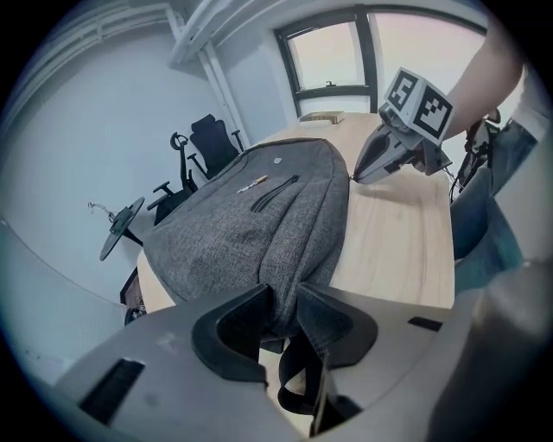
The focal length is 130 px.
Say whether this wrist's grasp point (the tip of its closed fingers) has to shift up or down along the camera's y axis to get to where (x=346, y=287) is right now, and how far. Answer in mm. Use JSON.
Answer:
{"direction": "down", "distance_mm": 31}

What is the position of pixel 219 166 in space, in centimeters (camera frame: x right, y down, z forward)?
(-75.2, -69.8, 150.5)

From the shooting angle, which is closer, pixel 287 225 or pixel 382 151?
pixel 287 225

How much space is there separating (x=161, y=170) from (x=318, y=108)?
2.069m

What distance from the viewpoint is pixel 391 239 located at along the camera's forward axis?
0.162 m

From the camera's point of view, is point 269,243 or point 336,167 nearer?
point 269,243

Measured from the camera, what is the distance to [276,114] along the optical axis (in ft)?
4.255

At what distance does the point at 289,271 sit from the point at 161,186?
6.115 ft

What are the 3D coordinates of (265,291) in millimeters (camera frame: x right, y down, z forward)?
(-10, 51, 88)

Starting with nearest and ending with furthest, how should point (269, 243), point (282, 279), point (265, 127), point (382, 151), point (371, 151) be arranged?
point (282, 279), point (269, 243), point (382, 151), point (371, 151), point (265, 127)

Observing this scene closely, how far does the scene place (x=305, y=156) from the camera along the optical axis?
0.957 ft

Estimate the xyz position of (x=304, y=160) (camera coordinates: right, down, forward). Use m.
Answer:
(0.059, -0.143, 0.287)

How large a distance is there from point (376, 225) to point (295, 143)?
11.44 inches

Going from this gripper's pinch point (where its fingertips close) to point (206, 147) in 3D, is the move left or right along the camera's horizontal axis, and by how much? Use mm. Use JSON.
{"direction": "left", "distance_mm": 961}

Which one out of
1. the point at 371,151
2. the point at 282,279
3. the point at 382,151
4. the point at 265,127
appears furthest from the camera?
the point at 265,127

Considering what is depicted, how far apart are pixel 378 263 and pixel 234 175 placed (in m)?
0.353

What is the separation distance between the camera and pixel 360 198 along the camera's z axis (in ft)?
0.743

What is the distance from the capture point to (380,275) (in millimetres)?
140

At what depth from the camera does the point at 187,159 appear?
3.792ft

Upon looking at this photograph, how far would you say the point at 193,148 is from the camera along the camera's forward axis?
4.769 feet

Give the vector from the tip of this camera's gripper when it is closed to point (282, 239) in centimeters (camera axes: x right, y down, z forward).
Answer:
(-0.5, -3.6, 0.9)

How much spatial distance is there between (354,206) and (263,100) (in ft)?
5.772

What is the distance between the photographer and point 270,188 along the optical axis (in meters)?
0.176

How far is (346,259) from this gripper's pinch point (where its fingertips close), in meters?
0.104

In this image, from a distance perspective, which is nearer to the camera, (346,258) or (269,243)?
(269,243)

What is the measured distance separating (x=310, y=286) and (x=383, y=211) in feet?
0.665

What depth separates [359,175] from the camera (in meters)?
0.203
